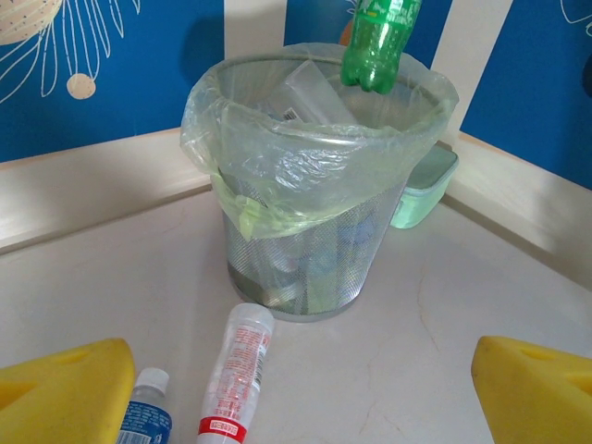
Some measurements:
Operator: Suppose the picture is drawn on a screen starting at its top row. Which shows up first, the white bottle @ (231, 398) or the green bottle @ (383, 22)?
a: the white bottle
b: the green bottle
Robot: b
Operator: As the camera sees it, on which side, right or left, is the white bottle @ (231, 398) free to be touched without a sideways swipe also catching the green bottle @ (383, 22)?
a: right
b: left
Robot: b
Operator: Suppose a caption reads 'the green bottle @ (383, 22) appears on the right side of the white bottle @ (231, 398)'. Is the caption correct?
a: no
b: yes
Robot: b
